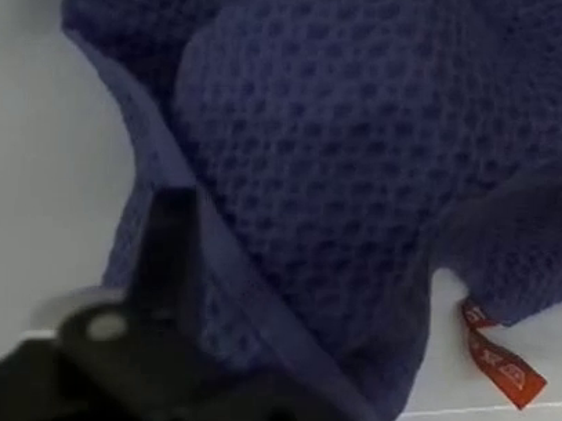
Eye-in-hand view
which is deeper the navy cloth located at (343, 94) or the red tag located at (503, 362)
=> the red tag
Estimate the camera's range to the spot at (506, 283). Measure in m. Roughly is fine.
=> 0.29 m
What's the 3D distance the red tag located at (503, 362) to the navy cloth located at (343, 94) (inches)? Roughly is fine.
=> 7 in
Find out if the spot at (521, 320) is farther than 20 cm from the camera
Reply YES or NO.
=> YES
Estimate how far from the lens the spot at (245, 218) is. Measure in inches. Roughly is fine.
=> 8 in
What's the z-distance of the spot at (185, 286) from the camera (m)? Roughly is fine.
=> 0.14 m
